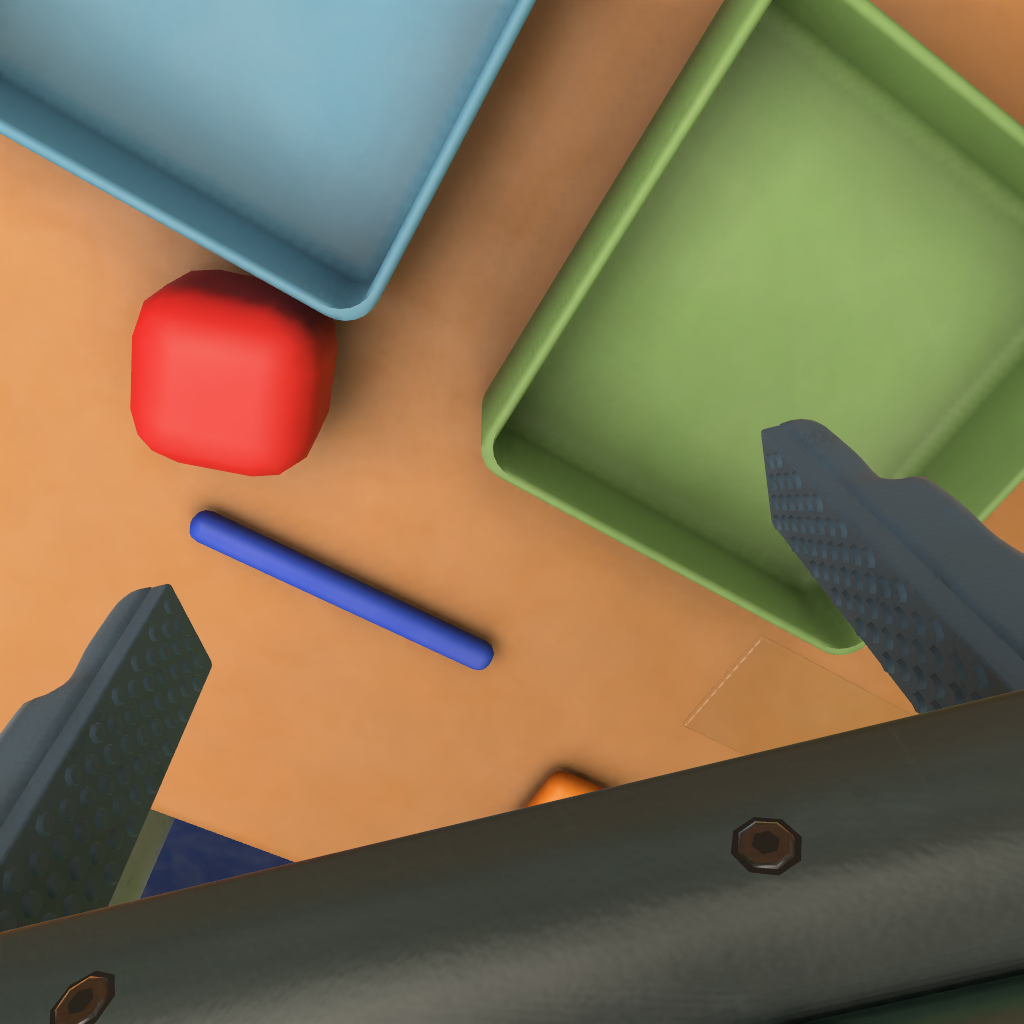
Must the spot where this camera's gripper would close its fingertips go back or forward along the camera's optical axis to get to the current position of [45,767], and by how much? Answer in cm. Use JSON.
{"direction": "back", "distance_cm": 4.4}

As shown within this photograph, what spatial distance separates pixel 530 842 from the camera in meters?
0.06

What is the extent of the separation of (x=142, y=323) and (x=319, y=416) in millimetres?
60

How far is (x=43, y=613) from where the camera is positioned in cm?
35.2

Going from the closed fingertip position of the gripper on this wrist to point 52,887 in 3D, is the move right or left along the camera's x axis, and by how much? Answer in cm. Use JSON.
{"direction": "left", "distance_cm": 5.0}

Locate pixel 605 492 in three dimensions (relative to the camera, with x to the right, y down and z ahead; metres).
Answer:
(0.036, -0.008, 0.313)

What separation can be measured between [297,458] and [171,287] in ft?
0.21

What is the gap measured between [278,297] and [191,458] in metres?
0.06

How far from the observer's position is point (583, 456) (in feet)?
1.05

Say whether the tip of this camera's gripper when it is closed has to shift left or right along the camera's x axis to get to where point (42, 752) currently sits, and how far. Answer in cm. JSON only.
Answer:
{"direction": "left", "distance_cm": 5.7}

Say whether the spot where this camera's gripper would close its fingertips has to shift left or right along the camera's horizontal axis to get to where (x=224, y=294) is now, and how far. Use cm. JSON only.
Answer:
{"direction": "left", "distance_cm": 8.1}

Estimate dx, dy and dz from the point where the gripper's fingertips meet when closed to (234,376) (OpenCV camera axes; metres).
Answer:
(-0.077, -0.049, 0.094)

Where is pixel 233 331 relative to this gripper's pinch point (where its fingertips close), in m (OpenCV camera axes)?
(-0.076, -0.062, 0.091)

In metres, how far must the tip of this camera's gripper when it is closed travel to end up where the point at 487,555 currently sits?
0.19

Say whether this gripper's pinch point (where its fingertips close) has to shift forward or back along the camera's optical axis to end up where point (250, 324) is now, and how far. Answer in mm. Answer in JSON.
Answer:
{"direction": "forward", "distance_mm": 93}

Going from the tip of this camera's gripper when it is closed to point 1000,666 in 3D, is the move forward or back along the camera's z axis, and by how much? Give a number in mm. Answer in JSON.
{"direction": "back", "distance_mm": 70}

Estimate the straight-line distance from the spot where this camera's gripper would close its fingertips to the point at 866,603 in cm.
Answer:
6.9

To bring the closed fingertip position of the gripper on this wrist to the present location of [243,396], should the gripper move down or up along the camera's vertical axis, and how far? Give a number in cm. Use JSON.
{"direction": "up", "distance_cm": 4.3}

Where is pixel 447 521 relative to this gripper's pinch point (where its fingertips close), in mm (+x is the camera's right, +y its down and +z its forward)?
(-20, -4, 185)

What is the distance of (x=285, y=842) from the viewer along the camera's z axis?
418mm
